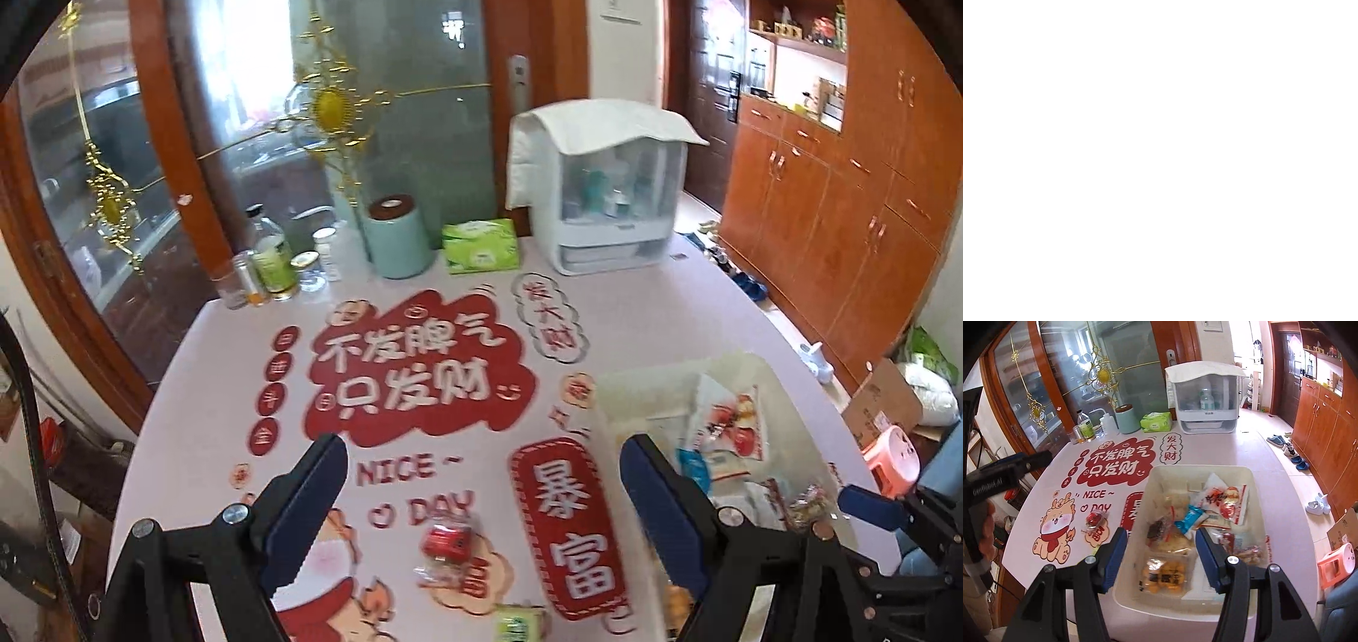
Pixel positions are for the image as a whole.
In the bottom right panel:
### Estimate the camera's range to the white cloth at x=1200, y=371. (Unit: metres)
0.377

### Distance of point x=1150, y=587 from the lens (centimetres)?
22.4

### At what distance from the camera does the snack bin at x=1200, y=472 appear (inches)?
13.6

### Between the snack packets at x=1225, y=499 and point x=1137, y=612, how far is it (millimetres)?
299

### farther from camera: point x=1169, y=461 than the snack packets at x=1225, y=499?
yes

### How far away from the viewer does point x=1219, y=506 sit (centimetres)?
30.1

